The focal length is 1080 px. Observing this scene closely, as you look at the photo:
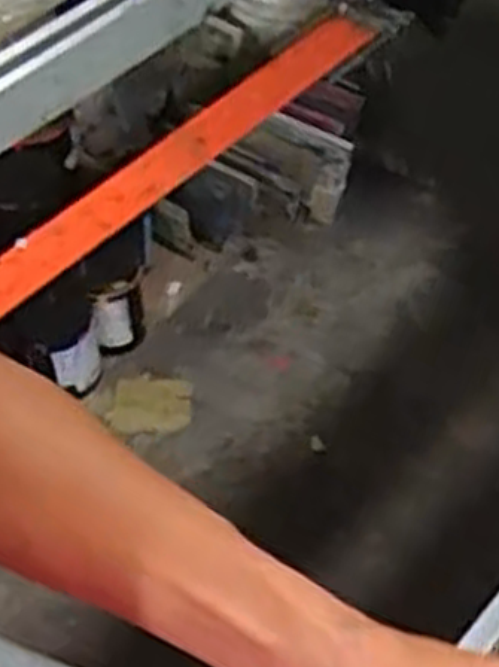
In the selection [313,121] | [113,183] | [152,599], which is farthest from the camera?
[313,121]

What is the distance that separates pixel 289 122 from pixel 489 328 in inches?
21.16

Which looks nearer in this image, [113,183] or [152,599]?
[152,599]

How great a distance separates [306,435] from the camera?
1.722 metres

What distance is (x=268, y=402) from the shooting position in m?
1.771

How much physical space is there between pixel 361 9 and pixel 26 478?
1.176 m

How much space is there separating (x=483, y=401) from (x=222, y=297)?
476 millimetres

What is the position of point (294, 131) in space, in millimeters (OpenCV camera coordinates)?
(71, -320, 1731)

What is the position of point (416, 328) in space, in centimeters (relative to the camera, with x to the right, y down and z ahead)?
(28.9, -0.8, 187.8)

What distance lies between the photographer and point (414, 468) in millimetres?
1671

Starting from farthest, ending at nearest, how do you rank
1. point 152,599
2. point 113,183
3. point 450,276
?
point 450,276 > point 113,183 > point 152,599

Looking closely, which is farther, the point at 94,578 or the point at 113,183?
the point at 113,183

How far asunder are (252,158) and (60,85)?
2.024ft

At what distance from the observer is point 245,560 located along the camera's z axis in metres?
0.460

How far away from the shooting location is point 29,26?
1.134 metres

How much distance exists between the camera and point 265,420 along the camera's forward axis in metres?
1.760

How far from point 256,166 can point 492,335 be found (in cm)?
57.3

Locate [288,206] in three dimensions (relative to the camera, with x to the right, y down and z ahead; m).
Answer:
(0.060, -0.197, 1.684)

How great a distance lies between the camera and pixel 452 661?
0.415 metres

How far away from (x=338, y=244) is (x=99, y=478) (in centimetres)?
154.0

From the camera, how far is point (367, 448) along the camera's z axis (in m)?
1.700

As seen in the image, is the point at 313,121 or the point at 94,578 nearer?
the point at 94,578

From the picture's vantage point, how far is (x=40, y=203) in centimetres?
143.5
